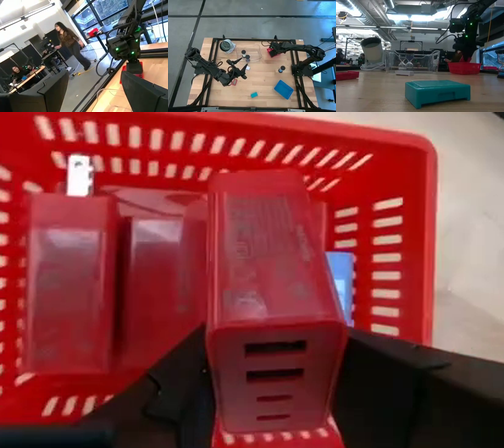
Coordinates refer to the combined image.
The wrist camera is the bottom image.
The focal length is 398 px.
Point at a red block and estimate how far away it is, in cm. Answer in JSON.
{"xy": [273, 264], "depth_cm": 8.3}
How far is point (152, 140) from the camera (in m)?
0.13
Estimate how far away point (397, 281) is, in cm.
15.0
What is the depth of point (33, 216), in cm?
12.0
